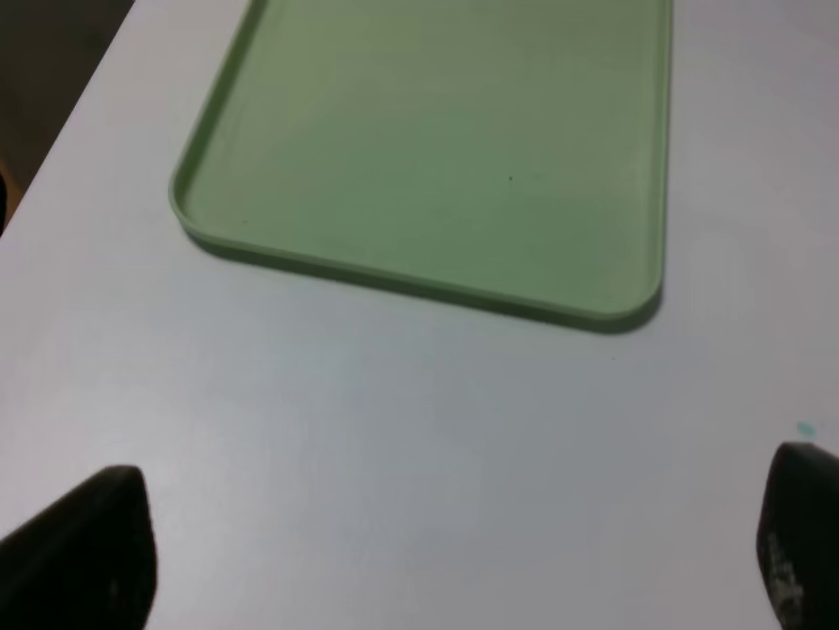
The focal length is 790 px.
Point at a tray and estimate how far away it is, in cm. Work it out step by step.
Pixel: (434, 158)
Opposite edges: (186, 150), (664, 166)
Size in the image = √((664 - 186)² + (166 - 150)²) = 478 px
Physical size ≈ 27.4 cm
Distance from the camera = focal length · physical size / size in the image = 790 · 27.4 / 478 = 45.3 cm
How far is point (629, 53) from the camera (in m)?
0.522
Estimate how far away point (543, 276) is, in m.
0.425
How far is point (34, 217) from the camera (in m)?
0.423
